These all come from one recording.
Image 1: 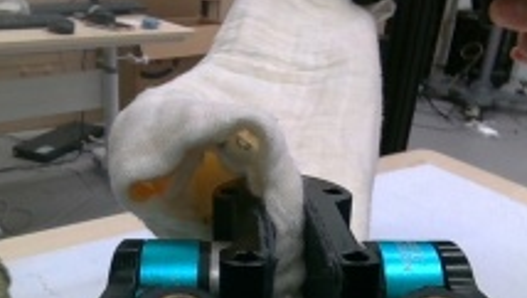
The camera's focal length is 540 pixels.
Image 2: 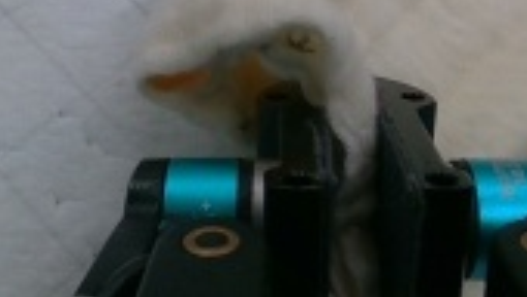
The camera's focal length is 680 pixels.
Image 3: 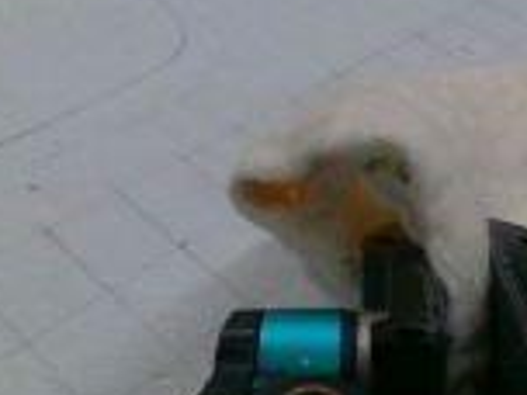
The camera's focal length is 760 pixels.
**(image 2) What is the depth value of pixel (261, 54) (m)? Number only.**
0.09

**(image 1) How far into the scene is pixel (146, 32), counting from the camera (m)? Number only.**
1.64

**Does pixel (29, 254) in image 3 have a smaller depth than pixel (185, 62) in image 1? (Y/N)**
Y

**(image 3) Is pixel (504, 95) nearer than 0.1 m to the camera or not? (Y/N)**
N

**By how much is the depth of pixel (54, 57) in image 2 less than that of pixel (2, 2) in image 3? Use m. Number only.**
0.13

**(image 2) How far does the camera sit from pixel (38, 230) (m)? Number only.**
0.11

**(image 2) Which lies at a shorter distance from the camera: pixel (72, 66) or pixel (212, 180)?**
pixel (212, 180)

